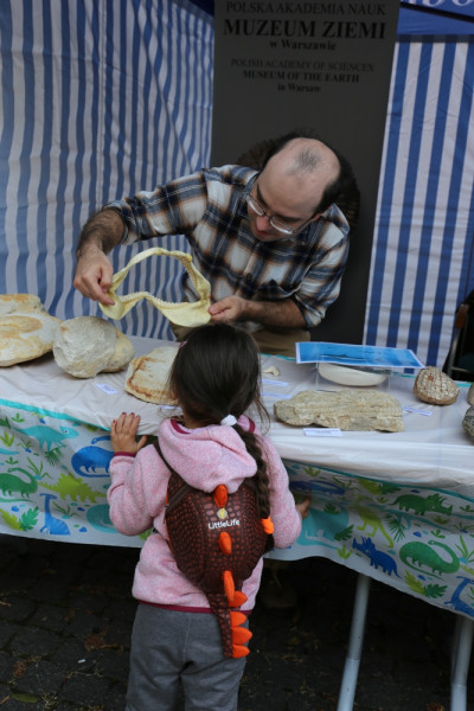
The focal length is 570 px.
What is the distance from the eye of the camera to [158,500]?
1.15 metres

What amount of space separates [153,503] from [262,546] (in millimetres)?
237

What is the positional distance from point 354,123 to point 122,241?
1.24 m

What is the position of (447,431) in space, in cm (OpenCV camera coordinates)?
(53, 19, 144)

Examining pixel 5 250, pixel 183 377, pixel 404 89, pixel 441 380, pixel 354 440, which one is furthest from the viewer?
pixel 404 89

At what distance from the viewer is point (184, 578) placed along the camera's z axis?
1153 mm

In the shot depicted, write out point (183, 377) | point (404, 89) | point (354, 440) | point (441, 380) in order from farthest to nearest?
point (404, 89) > point (441, 380) > point (354, 440) > point (183, 377)

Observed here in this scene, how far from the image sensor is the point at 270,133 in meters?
2.74

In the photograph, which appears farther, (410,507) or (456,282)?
(456,282)

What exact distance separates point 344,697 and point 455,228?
295 cm

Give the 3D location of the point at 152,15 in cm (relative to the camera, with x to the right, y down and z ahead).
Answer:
(-49, -197, 332)

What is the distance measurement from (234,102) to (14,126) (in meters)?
1.02

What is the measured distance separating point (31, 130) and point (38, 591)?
2.05m

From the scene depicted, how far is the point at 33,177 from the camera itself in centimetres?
279

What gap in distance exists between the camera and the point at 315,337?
2.96 meters

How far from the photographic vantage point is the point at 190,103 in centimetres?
397

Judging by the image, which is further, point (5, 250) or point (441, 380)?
point (5, 250)

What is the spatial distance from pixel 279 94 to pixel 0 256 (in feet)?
4.93

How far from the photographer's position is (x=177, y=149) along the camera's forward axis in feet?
13.0

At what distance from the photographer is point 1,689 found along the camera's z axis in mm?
1688

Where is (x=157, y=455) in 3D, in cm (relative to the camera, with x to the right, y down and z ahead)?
(-16, 20, 117)

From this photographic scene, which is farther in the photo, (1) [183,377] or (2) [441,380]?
(2) [441,380]

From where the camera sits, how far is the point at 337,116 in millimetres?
2621
